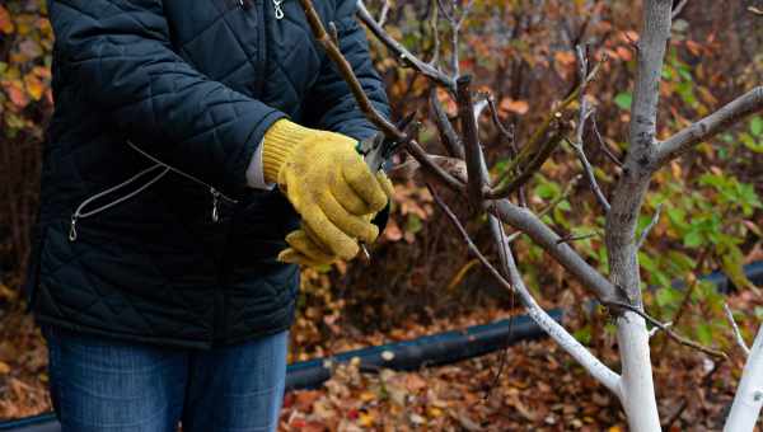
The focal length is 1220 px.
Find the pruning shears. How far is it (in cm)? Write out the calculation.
Position in the image: (382, 162)
Endpoints: (366, 261), (403, 117)
Apparent size = sqrt((403 - 366)^2 + (261 - 117)^2) = 149 px
Actual size: about 18.3 cm
Depth = focal length * actual size / apparent size = 1220 * 18.3 / 149 = 149.8 cm
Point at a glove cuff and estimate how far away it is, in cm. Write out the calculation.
Position in the image: (280, 146)
Endpoints: (265, 179), (294, 123)
Apparent size = sqrt((294 - 265)^2 + (179 - 123)^2) = 63 px
Actual size: about 8.2 cm
Depth = focal length * actual size / apparent size = 1220 * 8.2 / 63 = 158.8 cm
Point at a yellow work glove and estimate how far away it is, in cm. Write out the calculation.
Position in the image: (323, 191)
Endpoints: (286, 120), (352, 256)
Apparent size = sqrt((352 - 286)^2 + (256 - 120)^2) = 151 px
Actual size: about 19.2 cm
Depth = focal length * actual size / apparent size = 1220 * 19.2 / 151 = 155.1 cm
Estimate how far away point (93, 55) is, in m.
1.58
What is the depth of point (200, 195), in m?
1.76
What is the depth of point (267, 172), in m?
1.60
